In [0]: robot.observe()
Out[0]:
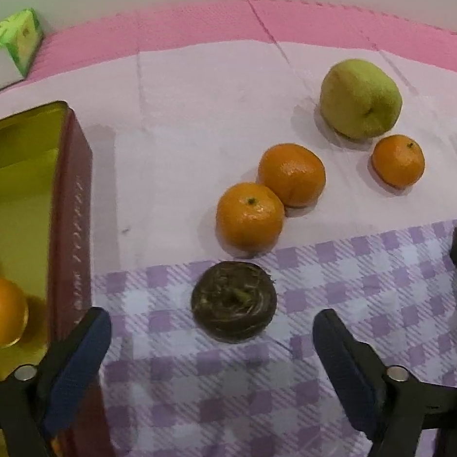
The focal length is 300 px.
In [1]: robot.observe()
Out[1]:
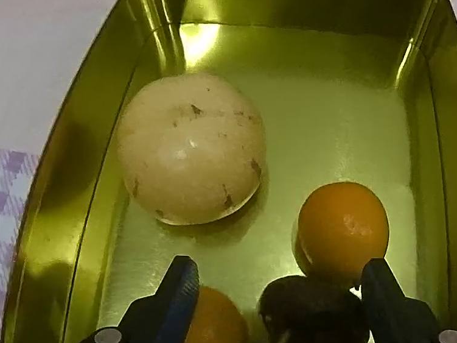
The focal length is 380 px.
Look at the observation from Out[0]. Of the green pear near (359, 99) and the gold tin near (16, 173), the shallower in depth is the green pear.
